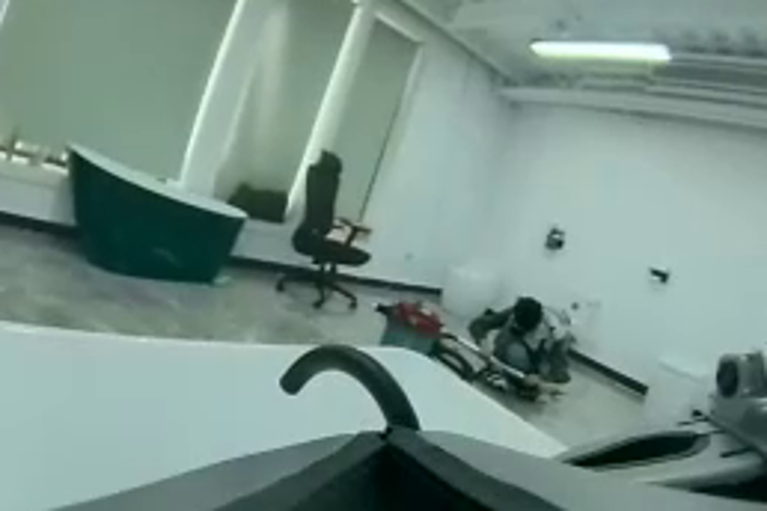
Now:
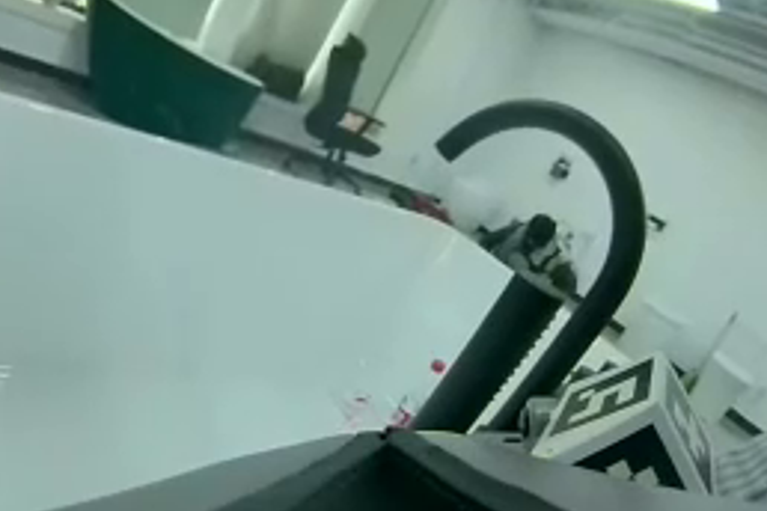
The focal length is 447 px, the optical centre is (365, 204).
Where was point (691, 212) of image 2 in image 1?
[689, 257]
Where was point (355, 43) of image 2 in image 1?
[330, 158]
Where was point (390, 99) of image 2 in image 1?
[374, 203]
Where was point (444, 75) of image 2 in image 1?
[423, 170]
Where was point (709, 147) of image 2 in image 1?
[694, 189]
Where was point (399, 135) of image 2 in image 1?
[388, 237]
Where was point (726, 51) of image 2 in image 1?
[690, 93]
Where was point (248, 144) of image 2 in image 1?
[240, 270]
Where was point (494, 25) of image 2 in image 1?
[463, 113]
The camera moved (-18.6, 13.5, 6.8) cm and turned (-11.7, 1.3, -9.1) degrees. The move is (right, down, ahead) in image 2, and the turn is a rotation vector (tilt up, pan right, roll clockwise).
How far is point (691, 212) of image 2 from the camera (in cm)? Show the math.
Same point in image 1: (689, 257)
Lens distortion: too large to triangulate
Depth ≈ 364.7 cm
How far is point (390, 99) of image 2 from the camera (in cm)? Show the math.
Same point in image 1: (374, 203)
Lens distortion: small
Corrected for the turn = (374, 203) rotated by (11.7, -1.3, 9.1) degrees = (371, 111)
Shift in x = 371 - 390 = -19 px
Pixels from centre = 371 - 365 = 6 px
Depth = (focal length * move right - pixels from centre * move ahead) / shift = (447 * (-18.6) - 6 * 6.8) / (-19) = (-8314.2 - 40.8) / (-19) = -8355 / (-19) = 439.7 cm
